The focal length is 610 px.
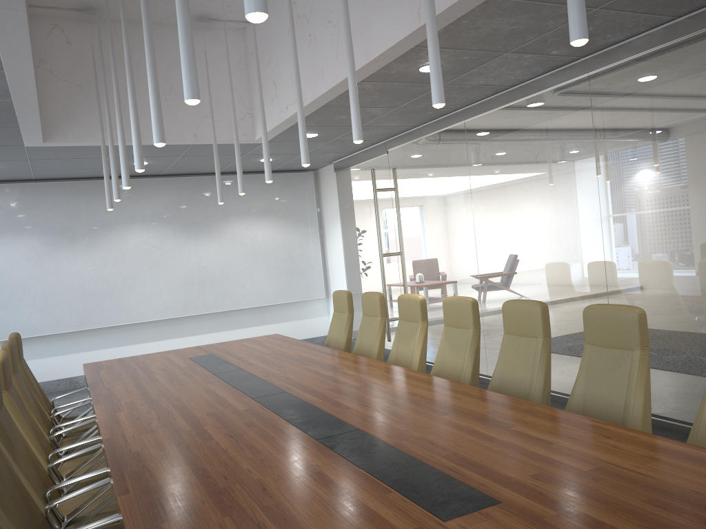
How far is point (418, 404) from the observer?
380 cm

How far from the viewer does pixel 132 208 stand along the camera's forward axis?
1049 cm

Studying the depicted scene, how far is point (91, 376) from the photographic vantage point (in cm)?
600

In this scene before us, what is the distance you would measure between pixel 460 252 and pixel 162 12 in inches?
188

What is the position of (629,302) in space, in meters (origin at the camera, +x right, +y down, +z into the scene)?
(2.58, 0.36, 5.72)

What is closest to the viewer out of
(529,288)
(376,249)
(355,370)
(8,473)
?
(8,473)

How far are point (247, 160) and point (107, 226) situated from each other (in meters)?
2.63

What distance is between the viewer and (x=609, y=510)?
2.16 meters

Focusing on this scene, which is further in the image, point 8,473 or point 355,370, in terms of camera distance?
point 355,370

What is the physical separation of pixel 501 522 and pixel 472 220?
5.85m

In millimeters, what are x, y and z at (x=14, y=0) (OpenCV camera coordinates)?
(-1922, -1499, 3467)

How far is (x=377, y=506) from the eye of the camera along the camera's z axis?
7.81ft

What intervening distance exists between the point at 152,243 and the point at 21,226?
2017 millimetres

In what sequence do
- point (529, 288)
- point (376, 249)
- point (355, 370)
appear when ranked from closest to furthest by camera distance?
1. point (355, 370)
2. point (529, 288)
3. point (376, 249)

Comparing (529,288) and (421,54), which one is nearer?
(421,54)

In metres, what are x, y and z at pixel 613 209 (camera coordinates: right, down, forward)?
(2.46, -0.52, 5.78)

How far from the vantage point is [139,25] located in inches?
304

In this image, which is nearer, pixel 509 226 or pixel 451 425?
pixel 451 425

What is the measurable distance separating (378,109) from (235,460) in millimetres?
5118

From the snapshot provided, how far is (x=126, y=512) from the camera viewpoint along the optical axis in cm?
256

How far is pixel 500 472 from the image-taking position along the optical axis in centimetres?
259

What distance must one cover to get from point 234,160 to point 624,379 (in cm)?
762

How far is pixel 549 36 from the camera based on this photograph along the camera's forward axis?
511cm
